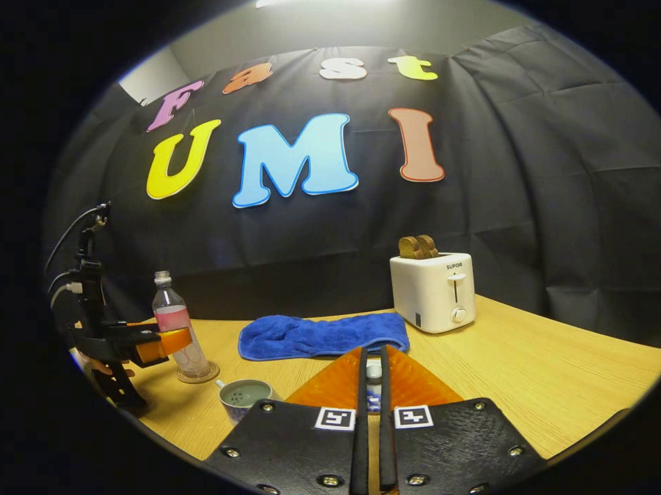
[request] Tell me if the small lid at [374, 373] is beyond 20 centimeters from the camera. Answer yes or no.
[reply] No
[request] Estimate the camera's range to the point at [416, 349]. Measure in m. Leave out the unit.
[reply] 0.338
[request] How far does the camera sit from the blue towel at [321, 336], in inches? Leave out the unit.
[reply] 16.8
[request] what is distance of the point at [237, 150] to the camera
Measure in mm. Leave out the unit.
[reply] 662
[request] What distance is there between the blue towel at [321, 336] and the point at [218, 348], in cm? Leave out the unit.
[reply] 25.6
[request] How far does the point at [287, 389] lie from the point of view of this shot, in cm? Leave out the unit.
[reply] 26.2
